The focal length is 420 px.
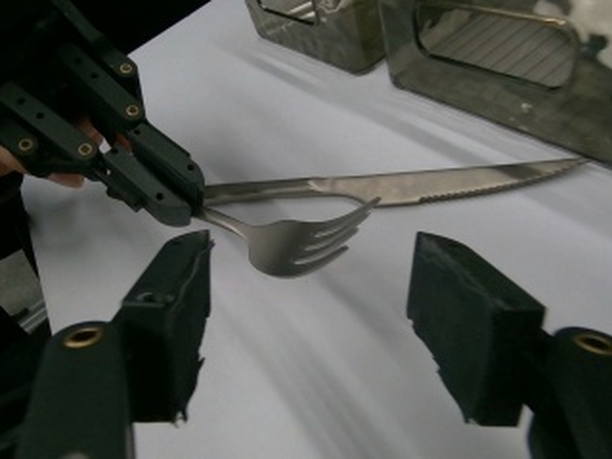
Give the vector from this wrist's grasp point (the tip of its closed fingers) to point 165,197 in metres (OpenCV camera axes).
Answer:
(-0.056, -0.019, 0.051)

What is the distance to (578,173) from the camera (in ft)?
0.638

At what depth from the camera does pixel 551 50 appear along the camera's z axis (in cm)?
24.2

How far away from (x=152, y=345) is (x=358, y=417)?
0.370ft

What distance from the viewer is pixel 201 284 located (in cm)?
9.1

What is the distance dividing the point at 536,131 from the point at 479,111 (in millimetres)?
32

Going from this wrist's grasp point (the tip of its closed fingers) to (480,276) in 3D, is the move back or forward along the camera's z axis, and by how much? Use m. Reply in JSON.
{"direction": "back", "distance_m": 0.031}

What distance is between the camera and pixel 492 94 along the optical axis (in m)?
0.214

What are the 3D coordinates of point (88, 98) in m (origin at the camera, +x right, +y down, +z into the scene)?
(-0.100, -0.061, 0.183)

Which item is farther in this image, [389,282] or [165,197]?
[389,282]

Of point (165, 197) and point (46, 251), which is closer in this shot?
point (165, 197)

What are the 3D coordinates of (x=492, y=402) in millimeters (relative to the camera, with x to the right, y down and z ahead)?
(33, 31, 77)

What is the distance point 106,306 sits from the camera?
234mm

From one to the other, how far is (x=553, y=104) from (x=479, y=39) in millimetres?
100

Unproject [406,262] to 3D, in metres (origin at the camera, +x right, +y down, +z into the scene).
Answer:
(0.045, 0.015, 0.193)

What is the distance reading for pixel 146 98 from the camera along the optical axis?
38.9cm

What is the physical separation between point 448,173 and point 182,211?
0.131 meters

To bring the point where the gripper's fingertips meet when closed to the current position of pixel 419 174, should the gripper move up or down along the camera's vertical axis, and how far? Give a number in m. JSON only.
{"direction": "up", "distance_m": 0.034}

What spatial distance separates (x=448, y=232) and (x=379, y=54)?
0.155 meters

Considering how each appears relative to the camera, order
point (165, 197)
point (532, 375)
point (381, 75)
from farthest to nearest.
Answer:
point (381, 75)
point (165, 197)
point (532, 375)

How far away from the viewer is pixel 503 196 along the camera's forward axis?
19.9 cm

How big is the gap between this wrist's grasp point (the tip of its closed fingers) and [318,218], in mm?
113

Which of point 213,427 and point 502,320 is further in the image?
point 213,427

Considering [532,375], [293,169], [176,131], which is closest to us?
[532,375]

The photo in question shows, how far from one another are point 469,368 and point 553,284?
0.360ft

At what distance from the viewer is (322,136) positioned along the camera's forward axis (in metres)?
0.266

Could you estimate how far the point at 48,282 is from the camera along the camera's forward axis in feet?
0.869
